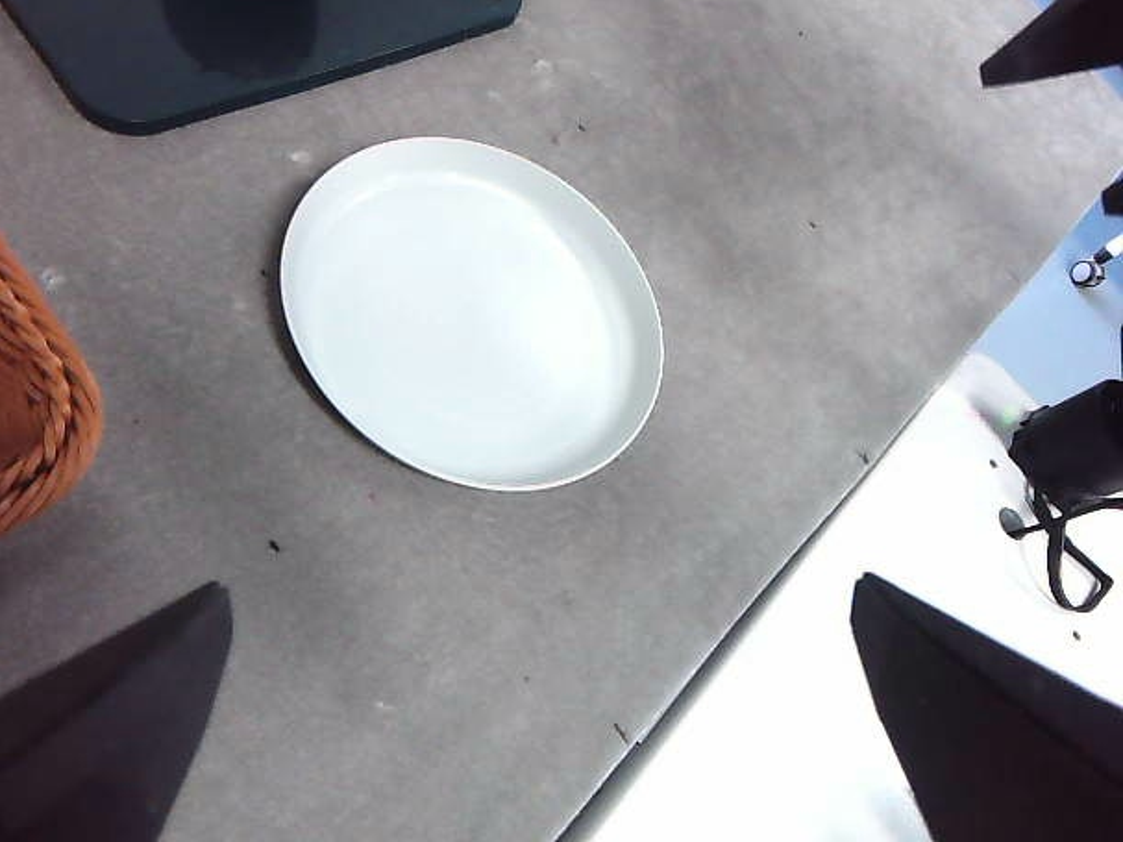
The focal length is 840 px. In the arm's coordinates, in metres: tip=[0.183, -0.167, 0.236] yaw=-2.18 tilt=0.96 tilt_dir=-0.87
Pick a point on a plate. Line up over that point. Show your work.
Plate: pixel (470, 313)
Spot straight below the gripper: (331, 790)
Offset right in the image ≈ 0.036 m
Offset up in the image ≈ 0.208 m
Image right, in the arm's axes = (cos(yaw), sin(yaw)) = (cos(-2.18), sin(-2.18)) = (-0.572, -0.820)
Image up, in the arm's axes = (-sin(yaw), cos(yaw)) = (0.820, -0.572)
Move = offset right · image right + offset up · image up = 0.036 · (-0.572, -0.820) + 0.208 · (0.820, -0.572) = (0.150, -0.148) m
Goal = tip + move = (0.183, -0.167) + (0.150, -0.148) = (0.333, -0.315) m
Distance to move = √(0.150² + (-0.148)²) = 0.211 m
Lined up before moving (within 0.02 m)? 0.211 ≥ 0.02, so no
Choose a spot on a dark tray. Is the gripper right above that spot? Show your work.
Dark tray: pixel (158, 41)
Spot straight below the gripper: (331, 790)
Offset right in the image ≈ -0.126 m
Offset up in the image ≈ 0.307 m
Image right, in the arm's axes = (cos(yaw), sin(yaw)) = (cos(-2.18), sin(-2.18)) = (-0.572, -0.820)
Image up, in the arm's axes = (-sin(yaw), cos(yaw)) = (0.820, -0.572)
Move = offset right · image right + offset up · image up = -0.126 · (-0.572, -0.820) + 0.307 · (0.820, -0.572) = (0.324, -0.072) m
Goal = tip + move = (0.183, -0.167) + (0.324, -0.072) = (0.507, -0.239) m
Distance to move = √(0.324² + (-0.072)²) = 0.332 m
Lined up (within 0.02 m)? 0.332 ≥ 0.02, so no
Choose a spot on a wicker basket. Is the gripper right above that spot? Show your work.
Wicker basket: pixel (19, 393)
Spot straight below the gripper: (331, 790)
Offset right in the image ≈ -0.119 m
Offset up in the image ≈ 0.100 m
Image right, in the arm's axes = (cos(yaw), sin(yaw)) = (cos(-2.18), sin(-2.18)) = (-0.572, -0.820)
Image up, in the arm's axes = (-sin(yaw), cos(yaw)) = (0.820, -0.572)
Move = offset right · image right + offset up · image up = -0.119 · (-0.572, -0.820) + 0.100 · (0.820, -0.572) = (0.150, 0.040) m
Goal = tip + move = (0.183, -0.167) + (0.150, 0.040) = (0.333, -0.127) m
Distance to move = √(0.150² + 0.040²) = 0.155 m
Lined up (within 0.02 m)? 0.155 ≥ 0.02, so no
